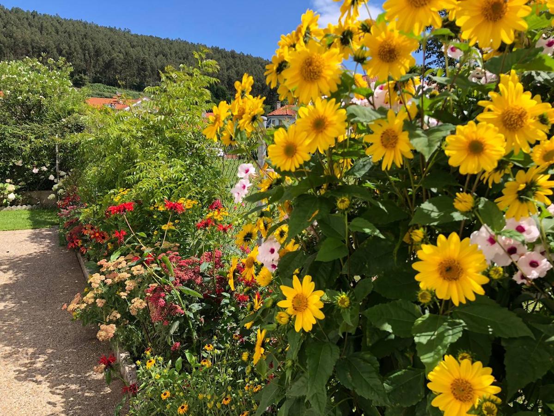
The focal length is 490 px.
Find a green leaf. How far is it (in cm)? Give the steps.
Position in the image: (491, 319)
Edge pixels: (456, 308), (532, 333)
Size in pixels = sqrt((532 - 456)^2 + (333 - 308)^2) = 80 px
Actual size ≈ 10.0 cm
Distance from the camera = focal length * actual size / size in pixels = 490 * 10.0 / 80 = 61.2 cm
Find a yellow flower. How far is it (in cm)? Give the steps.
Position in the image: (451, 268)
Edge pixels: (417, 253), (484, 284)
Size in pixels = sqrt((484 - 417)^2 + (284 - 253)^2) = 74 px
Actual size ≈ 8.9 cm
Distance from the camera = focal length * actual size / size in pixels = 490 * 8.9 / 74 = 58.9 cm
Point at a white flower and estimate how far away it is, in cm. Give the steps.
Position in the image: (524, 228)
Edge pixels: (506, 220), (539, 234)
Size in pixels = sqrt((539 - 506)^2 + (234 - 220)^2) = 36 px
Actual size ≈ 4.6 cm
Distance from the camera = focal length * actual size / size in pixels = 490 * 4.6 / 36 = 62.6 cm
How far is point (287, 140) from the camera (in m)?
0.702
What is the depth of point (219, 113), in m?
0.859
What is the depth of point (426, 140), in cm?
60.2
